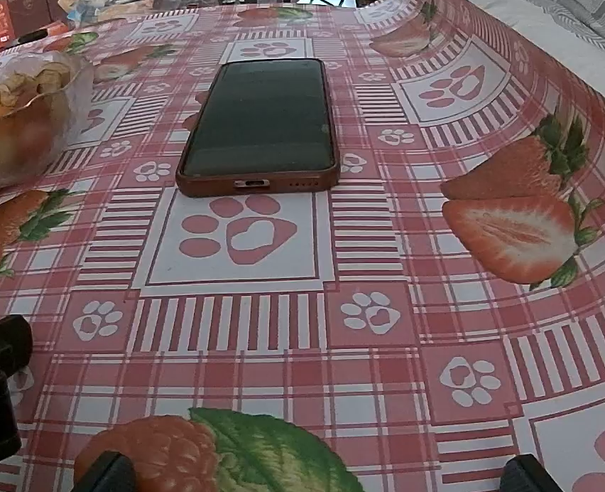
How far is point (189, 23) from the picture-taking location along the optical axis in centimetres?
44.8

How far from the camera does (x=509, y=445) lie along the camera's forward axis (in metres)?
0.107

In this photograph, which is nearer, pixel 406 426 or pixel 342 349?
pixel 406 426

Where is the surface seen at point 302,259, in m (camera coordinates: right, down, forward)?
(0.000, 0.005, 0.166)

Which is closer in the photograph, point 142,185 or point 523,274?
point 523,274

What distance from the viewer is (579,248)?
141 mm

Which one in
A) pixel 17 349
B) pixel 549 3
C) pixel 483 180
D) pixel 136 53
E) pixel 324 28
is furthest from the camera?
pixel 549 3

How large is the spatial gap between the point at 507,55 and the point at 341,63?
146 mm

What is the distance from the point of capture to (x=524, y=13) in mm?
1175

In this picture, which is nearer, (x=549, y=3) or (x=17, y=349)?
(x=17, y=349)

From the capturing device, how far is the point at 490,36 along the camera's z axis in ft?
0.761

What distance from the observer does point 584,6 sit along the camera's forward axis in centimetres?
134.6

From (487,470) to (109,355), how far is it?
4.91 inches

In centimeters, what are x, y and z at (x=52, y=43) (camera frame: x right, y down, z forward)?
(-32.2, -28.1, 46.5)

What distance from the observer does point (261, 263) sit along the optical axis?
0.165m

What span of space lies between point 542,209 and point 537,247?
0.020 metres

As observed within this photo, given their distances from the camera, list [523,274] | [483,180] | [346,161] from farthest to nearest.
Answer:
[346,161]
[483,180]
[523,274]

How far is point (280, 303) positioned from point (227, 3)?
2.470 feet

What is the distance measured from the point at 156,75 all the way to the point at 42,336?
252mm

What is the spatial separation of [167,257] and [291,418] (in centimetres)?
8.5

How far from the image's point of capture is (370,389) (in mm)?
124

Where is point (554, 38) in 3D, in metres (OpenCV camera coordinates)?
(0.684, -0.622, 0.987)

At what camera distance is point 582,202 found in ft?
0.484
